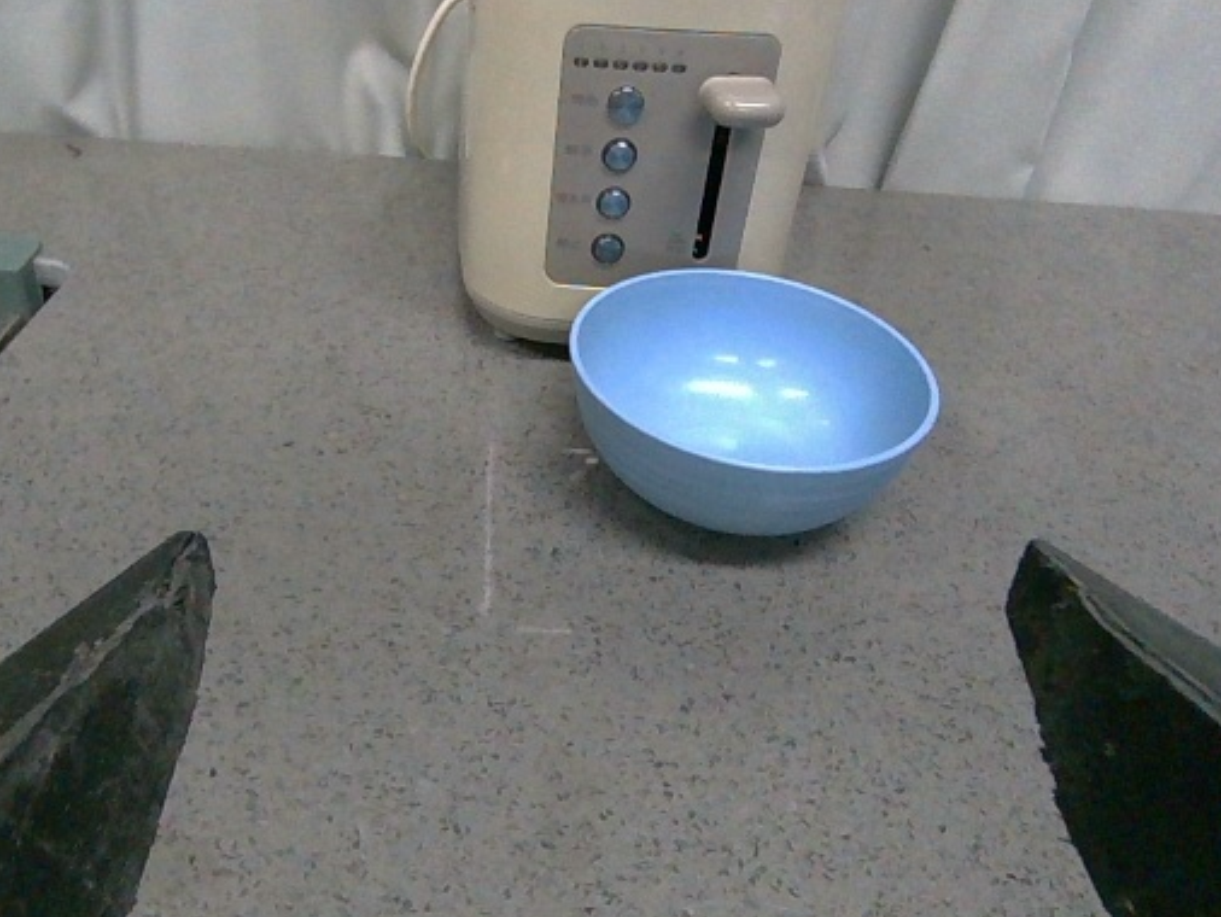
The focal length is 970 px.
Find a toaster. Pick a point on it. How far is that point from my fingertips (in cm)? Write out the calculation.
Where the fingertips would meet: pixel (611, 565), depth ~ 10.2 cm
Toaster: pixel (655, 15), depth ~ 37.0 cm
Ahead = object depth - fingertip depth = 37.0 - 10.2 = 26.8 cm
Right of the fingertips ~ 4.4 cm
Down from the fingertips ~ -16.3 cm
Distance = sqrt(ahead**2 + right**2 + down**2) = sqrt(26.8**2 + 4.4**2 + (-16.3)**2) = 31.7 cm
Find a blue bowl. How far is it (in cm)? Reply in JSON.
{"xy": [751, 401], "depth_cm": 42.1}
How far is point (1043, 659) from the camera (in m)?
0.09
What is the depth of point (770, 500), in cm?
31.6
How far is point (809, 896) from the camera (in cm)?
24.7
